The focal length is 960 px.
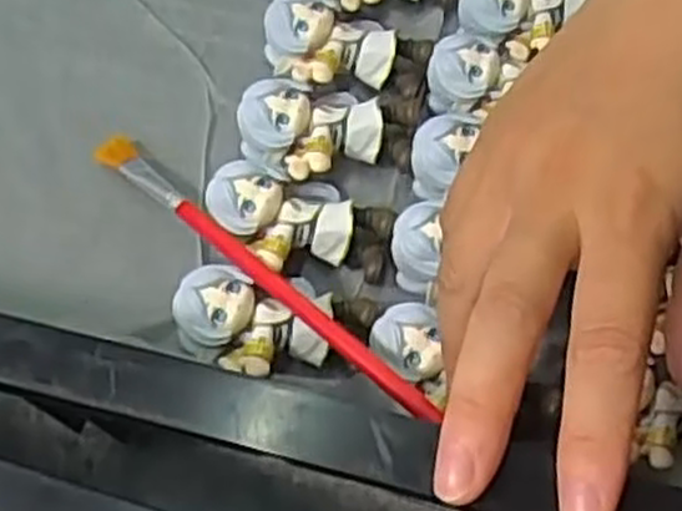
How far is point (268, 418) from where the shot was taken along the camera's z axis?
232mm

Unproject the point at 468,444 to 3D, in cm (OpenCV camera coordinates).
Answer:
(2.8, 4.2, 21.6)

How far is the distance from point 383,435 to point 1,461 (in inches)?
3.40

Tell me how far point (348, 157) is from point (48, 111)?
0.11m

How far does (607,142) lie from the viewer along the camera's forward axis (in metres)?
0.23

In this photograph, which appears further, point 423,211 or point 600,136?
point 423,211

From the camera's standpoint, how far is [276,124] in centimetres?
33.5

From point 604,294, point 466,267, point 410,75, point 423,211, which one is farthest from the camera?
point 410,75

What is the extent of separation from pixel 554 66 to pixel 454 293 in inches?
2.63

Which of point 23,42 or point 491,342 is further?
point 23,42

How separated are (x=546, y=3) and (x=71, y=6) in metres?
0.18

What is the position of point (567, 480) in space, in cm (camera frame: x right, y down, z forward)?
(5.0, 4.9, 21.4)

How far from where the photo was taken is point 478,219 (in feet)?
0.84

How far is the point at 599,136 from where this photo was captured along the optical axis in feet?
0.76

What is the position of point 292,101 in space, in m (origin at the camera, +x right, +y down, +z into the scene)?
(-0.017, -0.054, 0.333)

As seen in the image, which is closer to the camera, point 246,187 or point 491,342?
point 491,342

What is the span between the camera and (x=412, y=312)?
304 mm

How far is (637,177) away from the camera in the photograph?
224 mm

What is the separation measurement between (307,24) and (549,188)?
0.14 m

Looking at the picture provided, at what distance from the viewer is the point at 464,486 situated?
21.5 cm

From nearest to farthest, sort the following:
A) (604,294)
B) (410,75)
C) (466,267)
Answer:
1. (604,294)
2. (466,267)
3. (410,75)

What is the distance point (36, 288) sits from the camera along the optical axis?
334mm

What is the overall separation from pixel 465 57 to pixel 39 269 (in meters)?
0.17
